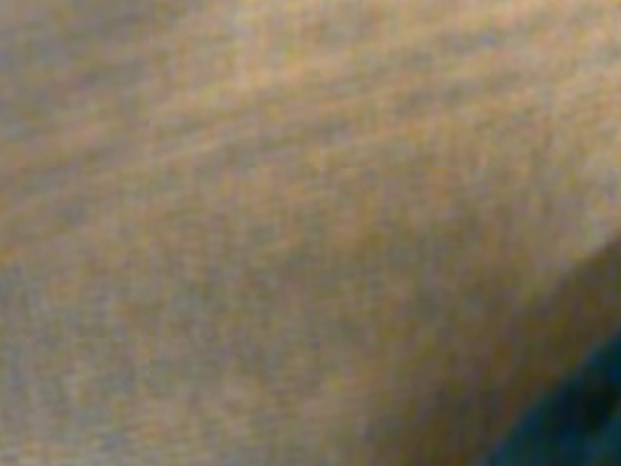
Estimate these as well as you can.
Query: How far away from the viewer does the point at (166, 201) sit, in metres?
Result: about 0.128 m
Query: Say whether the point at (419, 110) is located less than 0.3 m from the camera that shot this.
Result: yep
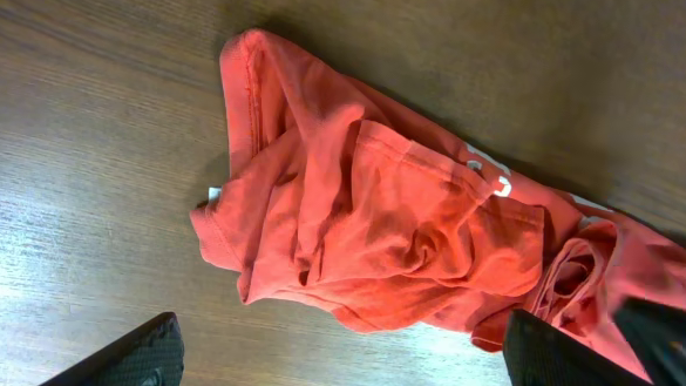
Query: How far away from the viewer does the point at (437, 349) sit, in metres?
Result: about 0.357 m
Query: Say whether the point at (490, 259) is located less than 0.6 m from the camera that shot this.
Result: yep
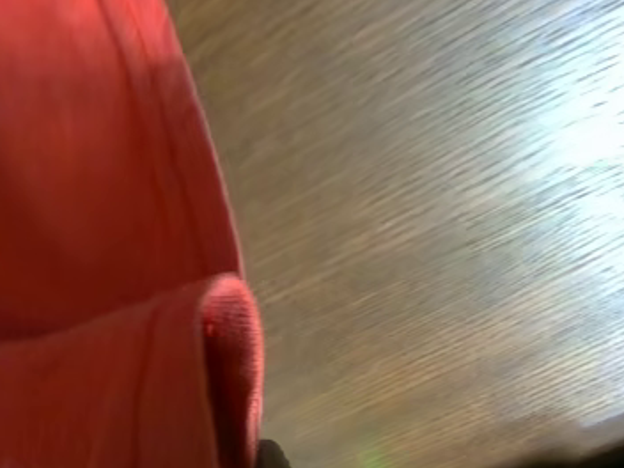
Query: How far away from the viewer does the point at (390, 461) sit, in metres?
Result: about 0.233 m
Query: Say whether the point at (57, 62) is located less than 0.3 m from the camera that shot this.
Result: yep
